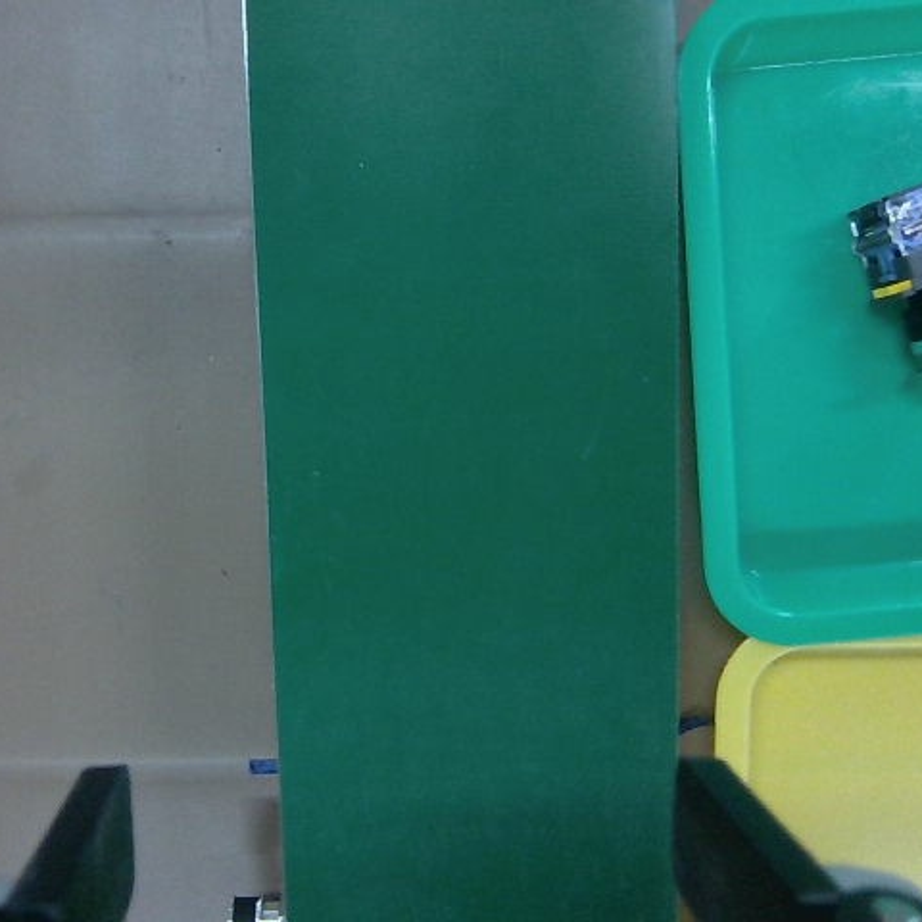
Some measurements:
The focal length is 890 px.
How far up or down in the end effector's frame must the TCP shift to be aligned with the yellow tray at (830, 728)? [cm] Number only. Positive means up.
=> -8.3
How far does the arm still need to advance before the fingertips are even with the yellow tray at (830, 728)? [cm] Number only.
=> 22.9
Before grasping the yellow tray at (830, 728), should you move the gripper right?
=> yes
